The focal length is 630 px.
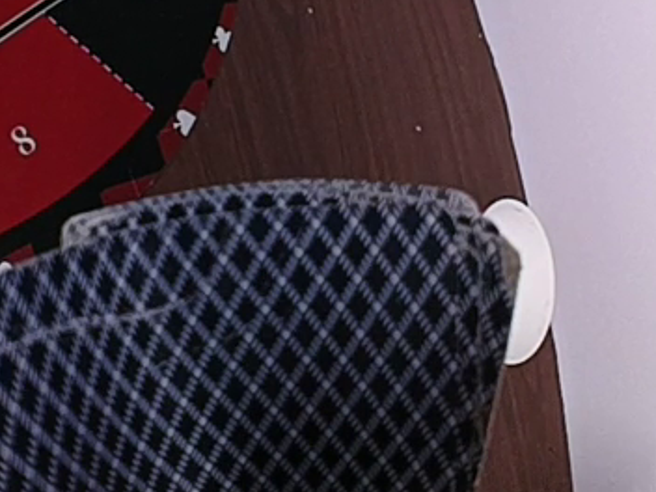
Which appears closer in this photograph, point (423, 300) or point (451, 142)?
point (423, 300)

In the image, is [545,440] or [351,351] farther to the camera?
[545,440]

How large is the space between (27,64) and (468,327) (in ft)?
0.911

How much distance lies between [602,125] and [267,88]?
1.002 ft

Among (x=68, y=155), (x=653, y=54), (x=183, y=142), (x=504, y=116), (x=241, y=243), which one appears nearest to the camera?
(x=241, y=243)

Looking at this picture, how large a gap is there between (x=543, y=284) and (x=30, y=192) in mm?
371

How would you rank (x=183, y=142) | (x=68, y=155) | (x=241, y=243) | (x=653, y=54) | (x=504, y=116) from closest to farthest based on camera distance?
(x=241, y=243) → (x=68, y=155) → (x=183, y=142) → (x=653, y=54) → (x=504, y=116)

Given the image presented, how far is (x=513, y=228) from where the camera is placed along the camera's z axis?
18.16 inches

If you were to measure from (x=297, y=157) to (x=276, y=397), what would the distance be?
12.98 inches

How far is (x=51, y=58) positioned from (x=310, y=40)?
0.584 feet

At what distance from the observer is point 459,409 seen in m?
0.066

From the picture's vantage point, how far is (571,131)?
1.727 ft

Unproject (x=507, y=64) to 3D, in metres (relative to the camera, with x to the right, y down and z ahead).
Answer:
(0.167, -0.163, 0.548)

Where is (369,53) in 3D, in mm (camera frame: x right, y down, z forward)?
(31, -137, 438)

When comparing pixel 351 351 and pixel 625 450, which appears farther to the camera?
pixel 625 450

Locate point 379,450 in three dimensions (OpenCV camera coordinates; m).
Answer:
(0.006, 0.022, 0.066)

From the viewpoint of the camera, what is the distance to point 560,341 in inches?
22.96

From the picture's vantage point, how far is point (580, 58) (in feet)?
1.646

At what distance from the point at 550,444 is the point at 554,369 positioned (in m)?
0.073

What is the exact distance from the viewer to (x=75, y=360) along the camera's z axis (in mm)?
50

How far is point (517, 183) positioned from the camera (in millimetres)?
557

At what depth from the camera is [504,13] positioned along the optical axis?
0.537m

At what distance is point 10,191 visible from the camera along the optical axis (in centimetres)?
26.4
